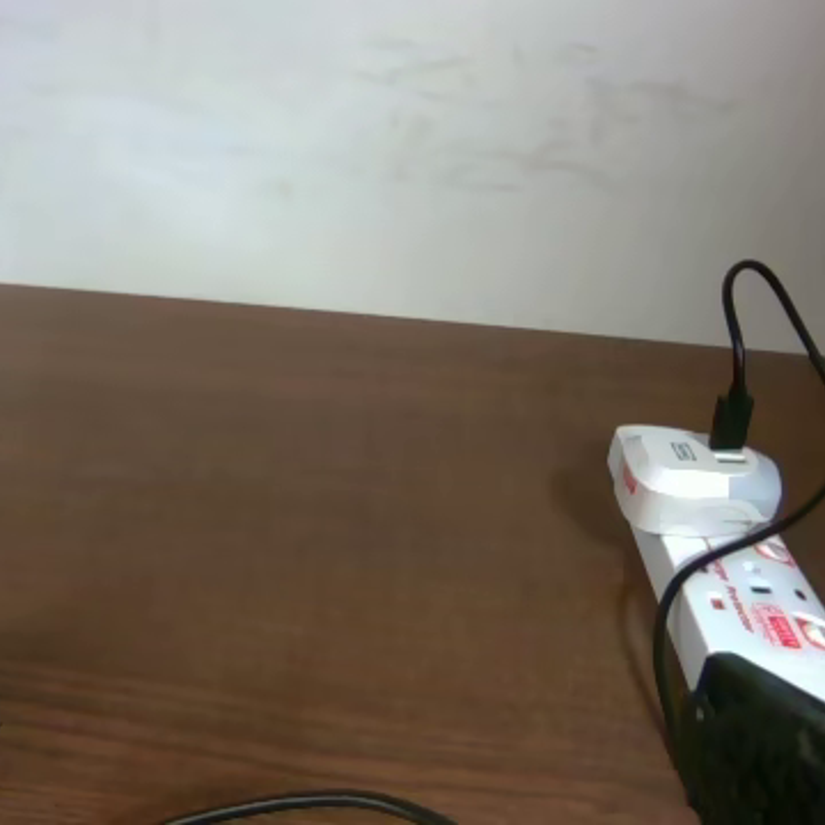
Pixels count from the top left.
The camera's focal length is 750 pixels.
[request] Does the socket at pixel x=761, y=601 appear on the left or right relative to the tool tip?
[reply] right
[request] What is the forward (approach-axis) distance from the jaw tips to the socket at pixel x=761, y=601? (in m)
[reply] 0.184m
